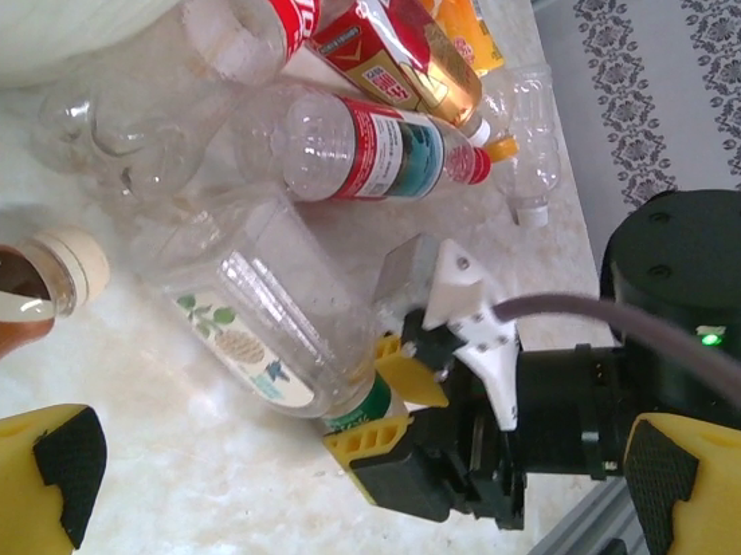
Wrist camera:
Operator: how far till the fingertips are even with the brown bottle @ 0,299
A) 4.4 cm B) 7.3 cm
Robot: B
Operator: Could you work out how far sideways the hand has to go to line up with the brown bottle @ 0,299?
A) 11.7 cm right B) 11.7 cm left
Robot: B
